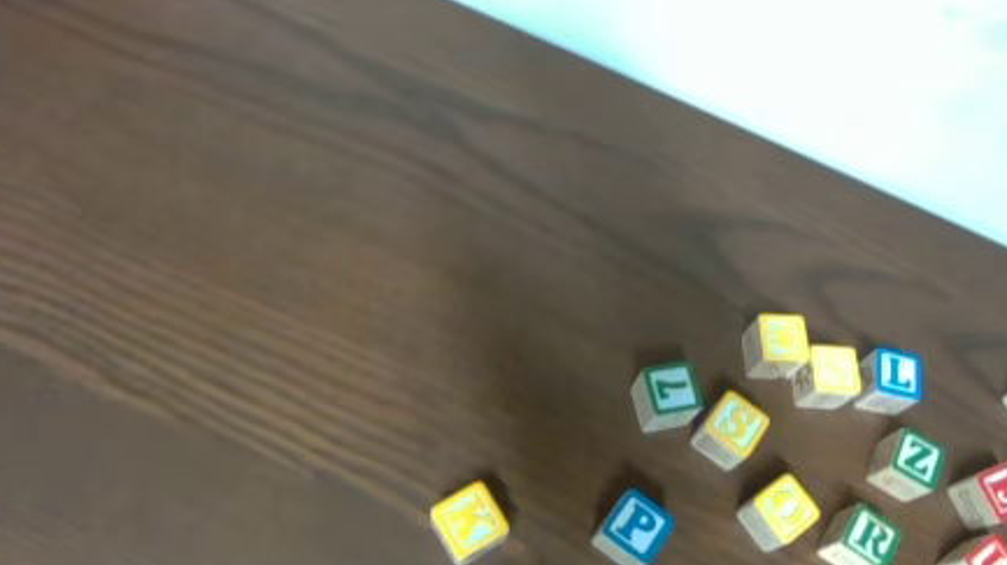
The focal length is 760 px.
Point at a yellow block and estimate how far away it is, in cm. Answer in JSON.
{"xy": [470, 524], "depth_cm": 38.0}
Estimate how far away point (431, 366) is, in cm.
43.8
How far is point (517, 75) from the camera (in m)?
0.532
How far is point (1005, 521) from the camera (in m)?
0.441
